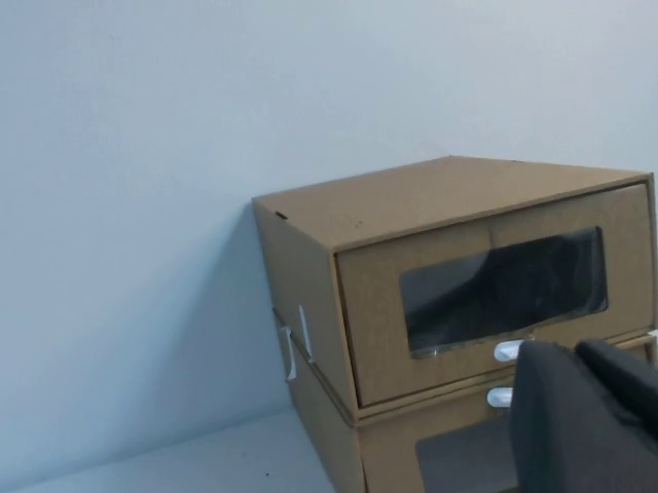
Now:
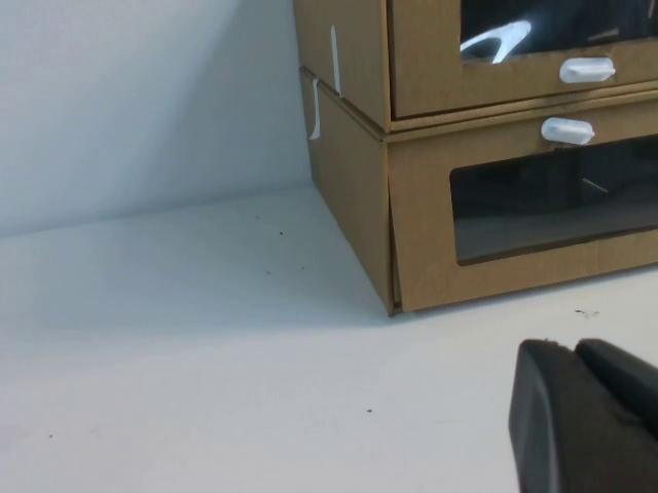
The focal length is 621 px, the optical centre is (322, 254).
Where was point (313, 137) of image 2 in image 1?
[290, 377]
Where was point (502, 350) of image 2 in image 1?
out of view
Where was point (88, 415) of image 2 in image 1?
out of view
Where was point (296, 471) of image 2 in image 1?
out of view
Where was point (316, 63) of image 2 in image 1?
[288, 319]
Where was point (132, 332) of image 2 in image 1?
out of view
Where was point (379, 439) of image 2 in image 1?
out of view
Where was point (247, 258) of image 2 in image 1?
out of view
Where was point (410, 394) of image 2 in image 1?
out of view
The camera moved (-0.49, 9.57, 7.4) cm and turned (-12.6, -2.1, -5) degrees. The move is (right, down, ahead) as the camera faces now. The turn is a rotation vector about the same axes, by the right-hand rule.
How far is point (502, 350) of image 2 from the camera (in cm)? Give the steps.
Same point in image 1: out of view, so can't triangulate
Depth by eye ≈ 40.9 cm
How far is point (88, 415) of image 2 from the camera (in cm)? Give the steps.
Same point in image 1: out of view, so can't triangulate
Depth by eye ≈ 39.0 cm
